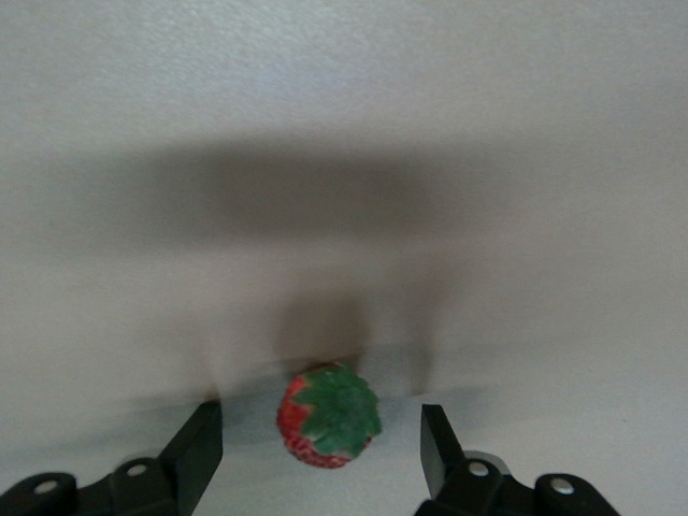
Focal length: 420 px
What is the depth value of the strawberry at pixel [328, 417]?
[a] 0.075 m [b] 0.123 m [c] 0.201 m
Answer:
b
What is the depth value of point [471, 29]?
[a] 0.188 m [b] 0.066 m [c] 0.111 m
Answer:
c
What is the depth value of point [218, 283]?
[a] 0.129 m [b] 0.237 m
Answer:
a
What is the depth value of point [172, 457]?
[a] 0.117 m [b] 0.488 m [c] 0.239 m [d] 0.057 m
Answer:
a
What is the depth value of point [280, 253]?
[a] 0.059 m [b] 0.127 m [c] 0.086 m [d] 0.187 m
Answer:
b
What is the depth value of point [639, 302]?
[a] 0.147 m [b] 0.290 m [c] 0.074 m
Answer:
a
